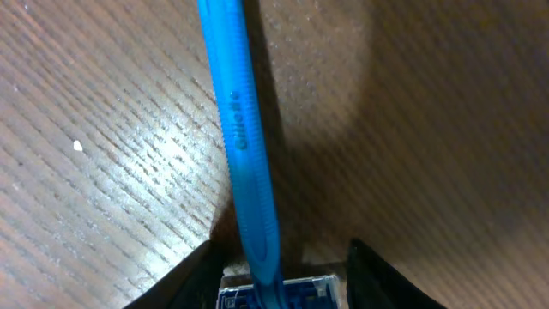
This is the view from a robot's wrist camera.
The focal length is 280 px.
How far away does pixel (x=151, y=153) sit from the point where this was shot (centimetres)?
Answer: approximately 8.8 cm
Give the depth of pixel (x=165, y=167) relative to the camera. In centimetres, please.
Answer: approximately 8.9 cm
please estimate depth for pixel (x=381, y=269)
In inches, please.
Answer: approximately 2.9 in
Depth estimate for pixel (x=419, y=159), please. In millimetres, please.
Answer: approximately 89 mm
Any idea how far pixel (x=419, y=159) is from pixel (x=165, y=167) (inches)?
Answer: approximately 3.2 in
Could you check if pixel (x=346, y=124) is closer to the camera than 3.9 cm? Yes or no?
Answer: no
